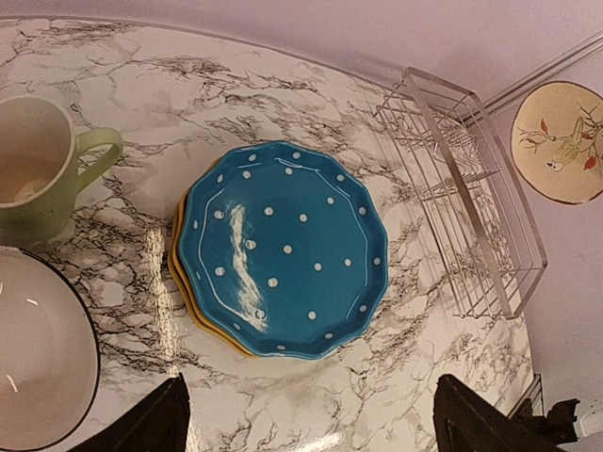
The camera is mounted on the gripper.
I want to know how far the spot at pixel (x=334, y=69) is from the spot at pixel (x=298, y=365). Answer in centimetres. About 47.2 centimetres apart.
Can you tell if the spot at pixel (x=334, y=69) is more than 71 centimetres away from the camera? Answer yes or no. no
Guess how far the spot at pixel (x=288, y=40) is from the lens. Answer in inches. The camera is 17.5 inches from the spot at pixel (x=288, y=40).
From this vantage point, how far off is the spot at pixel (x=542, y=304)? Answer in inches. Looks like 25.1 inches.
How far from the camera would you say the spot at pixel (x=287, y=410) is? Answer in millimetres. About 275 millimetres.
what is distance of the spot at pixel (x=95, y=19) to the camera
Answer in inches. 11.1 inches, roughly.
